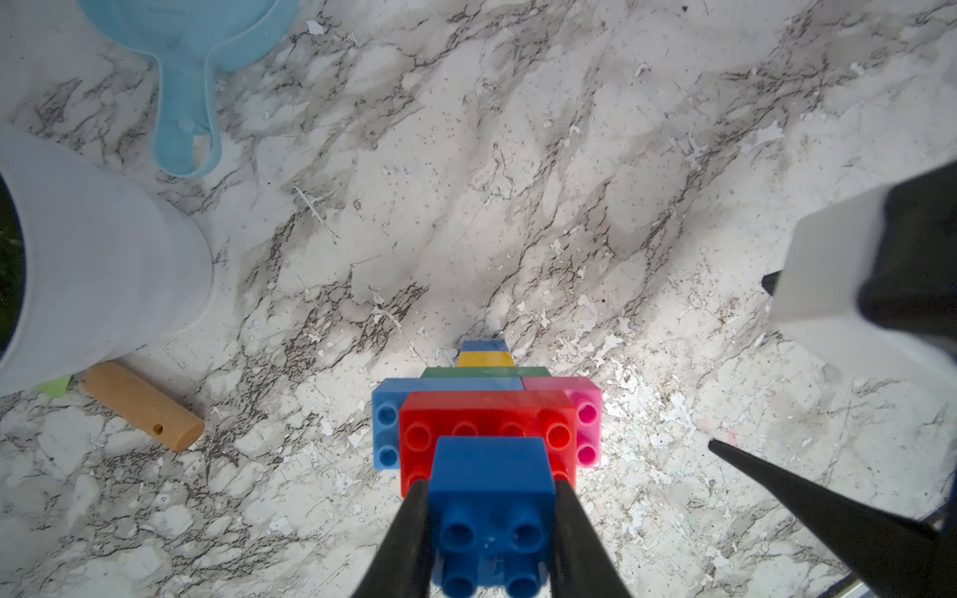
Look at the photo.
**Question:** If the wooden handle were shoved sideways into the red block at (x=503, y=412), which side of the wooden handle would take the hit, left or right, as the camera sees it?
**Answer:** right

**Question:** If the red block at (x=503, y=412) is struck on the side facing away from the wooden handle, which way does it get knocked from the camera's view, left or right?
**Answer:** left

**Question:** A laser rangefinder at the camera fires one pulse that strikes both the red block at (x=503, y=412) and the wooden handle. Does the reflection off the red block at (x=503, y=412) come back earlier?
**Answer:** yes

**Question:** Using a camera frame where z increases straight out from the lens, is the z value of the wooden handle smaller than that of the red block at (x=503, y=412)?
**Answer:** no

